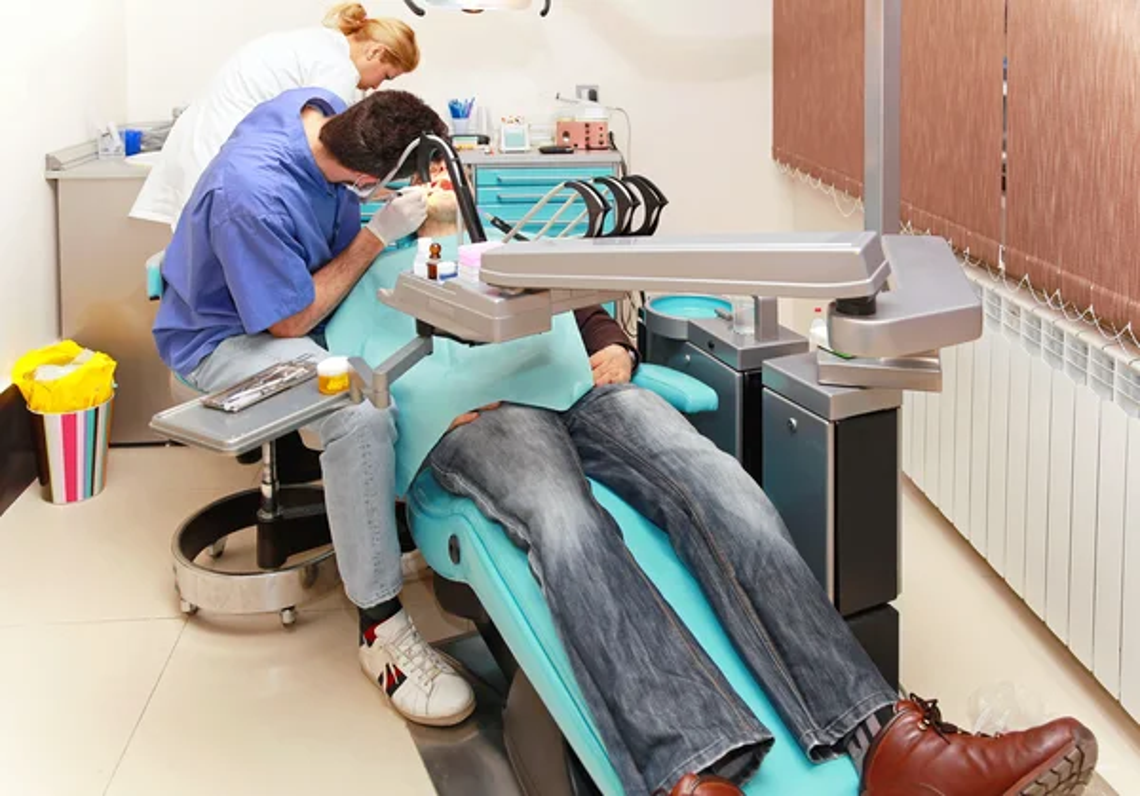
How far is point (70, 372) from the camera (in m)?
3.453
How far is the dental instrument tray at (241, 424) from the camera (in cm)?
194.0
